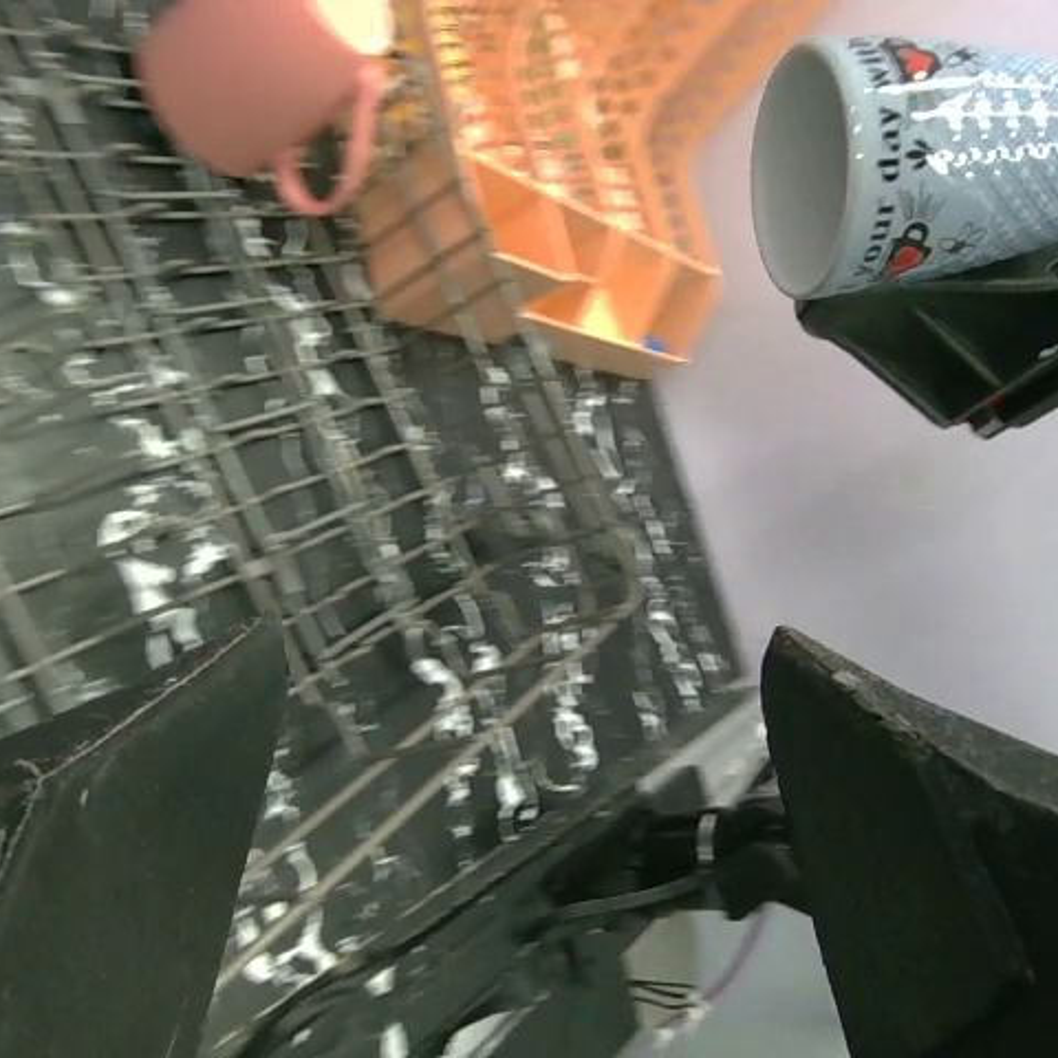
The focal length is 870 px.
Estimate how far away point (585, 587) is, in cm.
61.1
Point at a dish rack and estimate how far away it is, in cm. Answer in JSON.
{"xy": [583, 100], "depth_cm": 65.0}
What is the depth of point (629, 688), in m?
0.621
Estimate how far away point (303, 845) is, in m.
0.383
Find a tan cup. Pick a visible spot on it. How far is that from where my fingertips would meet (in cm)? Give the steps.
Where the fingertips would meet: at (520, 644), depth ≈ 14.9 cm
Tan cup: at (245, 78), depth ≈ 39.7 cm
Ahead = object depth - fingertip depth = 39.7 - 14.9 = 24.8 cm
Right of the fingertips ≈ -13.0 cm
Down from the fingertips ≈ -23.1 cm
Straight-line distance = √(ahead² + right² + down²) = √(24.8² + (-13.0)² + (-23.1)²) = 36.3 cm
